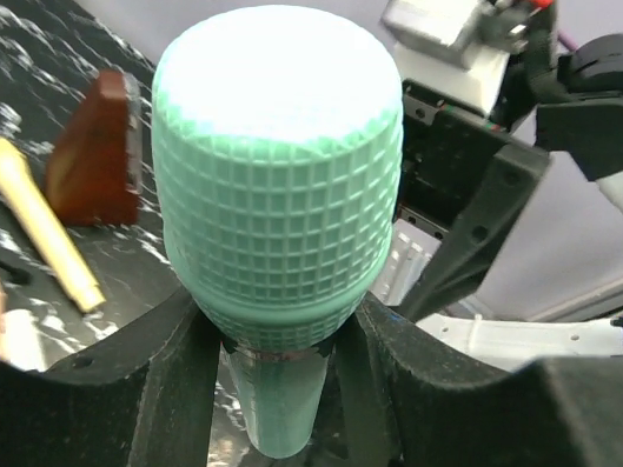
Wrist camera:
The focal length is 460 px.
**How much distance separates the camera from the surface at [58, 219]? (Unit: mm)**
528 millimetres

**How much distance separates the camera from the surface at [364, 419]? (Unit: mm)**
88 millimetres

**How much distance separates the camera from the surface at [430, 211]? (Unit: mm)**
296 millimetres

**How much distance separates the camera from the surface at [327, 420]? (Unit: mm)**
581 millimetres

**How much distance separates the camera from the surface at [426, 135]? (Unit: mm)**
258 millimetres

